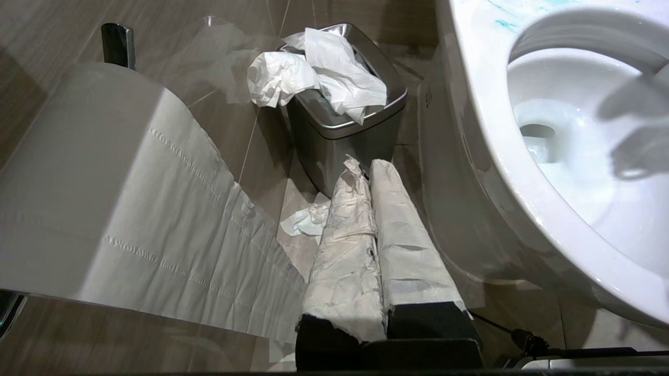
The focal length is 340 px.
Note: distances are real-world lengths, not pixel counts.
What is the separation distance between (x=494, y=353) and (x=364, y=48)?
60.9cm

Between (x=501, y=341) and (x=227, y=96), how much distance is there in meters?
0.64

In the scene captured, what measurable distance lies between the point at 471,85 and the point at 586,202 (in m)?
0.30

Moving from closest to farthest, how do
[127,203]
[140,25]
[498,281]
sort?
[127,203] < [140,25] < [498,281]

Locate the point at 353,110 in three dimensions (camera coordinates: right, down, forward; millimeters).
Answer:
(29, -125, 524)

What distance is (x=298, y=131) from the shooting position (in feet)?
2.18

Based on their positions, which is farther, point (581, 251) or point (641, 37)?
point (641, 37)

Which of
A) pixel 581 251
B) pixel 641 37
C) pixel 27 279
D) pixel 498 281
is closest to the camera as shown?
pixel 27 279

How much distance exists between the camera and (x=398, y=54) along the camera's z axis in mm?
1109

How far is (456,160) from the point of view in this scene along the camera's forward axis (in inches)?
23.97

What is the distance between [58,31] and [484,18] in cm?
43.3

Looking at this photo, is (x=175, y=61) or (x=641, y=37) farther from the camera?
(x=641, y=37)

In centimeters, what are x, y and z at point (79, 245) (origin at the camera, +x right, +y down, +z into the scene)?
(-8.9, 1.9, 11.9)

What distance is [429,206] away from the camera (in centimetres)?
76.3

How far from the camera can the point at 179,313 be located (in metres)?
0.18

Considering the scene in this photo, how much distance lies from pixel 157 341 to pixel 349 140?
36.5 centimetres

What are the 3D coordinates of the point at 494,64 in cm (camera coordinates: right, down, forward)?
(18.6, -14.9, 39.8)

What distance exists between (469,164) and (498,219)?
8.3 cm

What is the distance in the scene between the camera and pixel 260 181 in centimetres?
61.1

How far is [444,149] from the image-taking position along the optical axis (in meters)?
0.69

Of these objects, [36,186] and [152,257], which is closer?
[36,186]

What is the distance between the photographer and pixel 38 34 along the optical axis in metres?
0.18

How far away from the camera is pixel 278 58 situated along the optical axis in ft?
1.68
